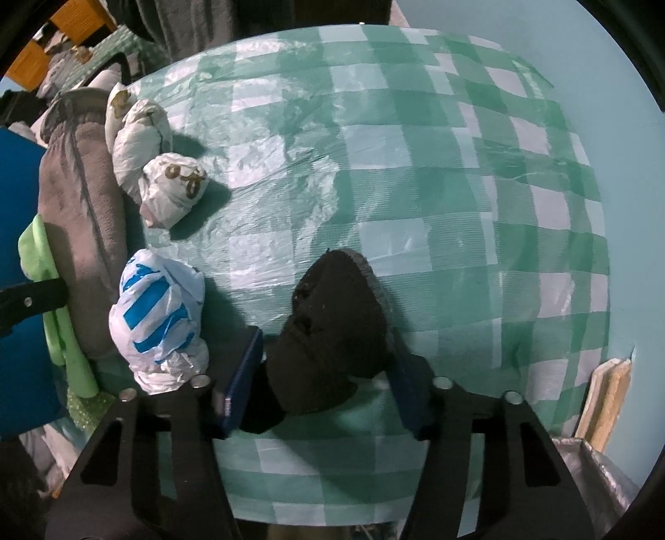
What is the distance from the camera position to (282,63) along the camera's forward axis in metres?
0.14

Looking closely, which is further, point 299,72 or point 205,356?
point 299,72

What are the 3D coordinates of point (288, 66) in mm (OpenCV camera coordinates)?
(-25, -150, 144)

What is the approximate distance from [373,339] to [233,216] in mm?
101

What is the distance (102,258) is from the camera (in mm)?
115

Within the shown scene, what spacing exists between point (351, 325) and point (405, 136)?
11.5cm

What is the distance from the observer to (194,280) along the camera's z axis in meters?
0.12

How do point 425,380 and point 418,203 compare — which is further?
point 418,203

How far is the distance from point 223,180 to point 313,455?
17.5cm

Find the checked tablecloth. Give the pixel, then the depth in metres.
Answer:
(415, 175), 0.131 metres

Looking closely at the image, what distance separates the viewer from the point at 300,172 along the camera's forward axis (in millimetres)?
137

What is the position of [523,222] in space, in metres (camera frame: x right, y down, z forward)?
(0.126, -0.029, 0.121)

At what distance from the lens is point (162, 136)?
11.8 centimetres

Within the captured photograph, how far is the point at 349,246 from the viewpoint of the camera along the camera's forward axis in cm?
13.2

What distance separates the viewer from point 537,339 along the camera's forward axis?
0.12 m

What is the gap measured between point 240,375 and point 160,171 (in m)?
0.12

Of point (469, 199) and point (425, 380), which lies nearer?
point (425, 380)

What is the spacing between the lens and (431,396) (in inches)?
2.71

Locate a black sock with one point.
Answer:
[332, 324]
